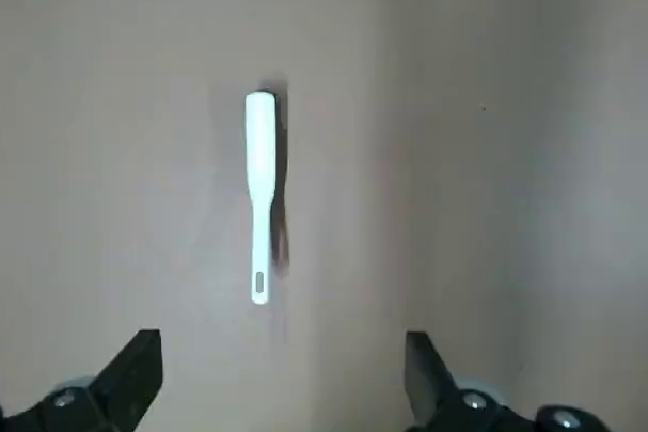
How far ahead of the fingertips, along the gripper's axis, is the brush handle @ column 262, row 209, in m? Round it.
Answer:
0.40 meters
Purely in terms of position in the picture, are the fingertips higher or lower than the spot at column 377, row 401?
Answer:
higher
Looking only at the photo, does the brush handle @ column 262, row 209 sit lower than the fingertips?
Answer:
no
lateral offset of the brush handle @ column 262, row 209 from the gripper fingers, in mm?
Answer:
left: 61 millimeters
